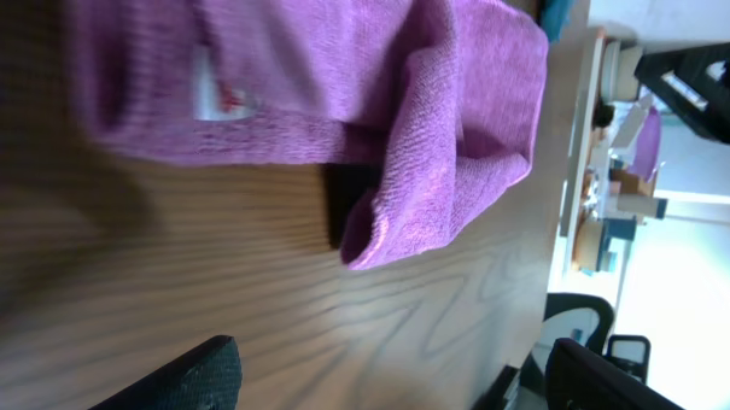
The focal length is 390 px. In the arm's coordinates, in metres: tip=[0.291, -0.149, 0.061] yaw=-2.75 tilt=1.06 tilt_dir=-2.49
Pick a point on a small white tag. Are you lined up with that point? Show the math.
Small white tag: pixel (223, 103)
Going straight down, the gripper lands at: (193, 290)
Error right in the picture: about 0.008 m
Error up in the picture: about 0.062 m
Picture right, in the arm's axes = (cos(yaw), sin(yaw)) = (cos(-2.75), sin(-2.75)) = (-0.924, -0.382)
Picture up, in the arm's axes = (-sin(yaw), cos(yaw)) = (0.382, -0.924)
Move = error right * picture right + error up * picture up = 0.008 * (-0.924, -0.382) + 0.062 * (0.382, -0.924) = (0.016, -0.060) m
Goal = tip + move = (0.291, -0.149) + (0.016, -0.060) = (0.307, -0.209) m
Distance to move = sqrt(0.016^2 + (-0.060)^2) = 0.062 m
Lined up (within 0.02 m)? 0.062 >= 0.02, so no
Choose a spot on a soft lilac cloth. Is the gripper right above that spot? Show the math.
Soft lilac cloth: pixel (395, 83)
Going straight down, the gripper lands at: (193, 290)
Error right in the picture: about 0.092 m
Error up in the picture: about 0.073 m
Picture right, in the arm's axes = (cos(yaw), sin(yaw)) = (cos(-2.75), sin(-2.75)) = (-0.924, -0.382)
Picture up, in the arm's axes = (-sin(yaw), cos(yaw)) = (0.382, -0.924)
Move = error right * picture right + error up * picture up = 0.092 * (-0.924, -0.382) + 0.073 * (0.382, -0.924) = (-0.057, -0.103) m
Goal = tip + move = (0.291, -0.149) + (-0.057, -0.103) = (0.234, -0.252) m
Distance to move = sqrt((-0.057)^2 + (-0.103)^2) = 0.118 m
Lined up (within 0.02 m)? 0.118 >= 0.02, so no
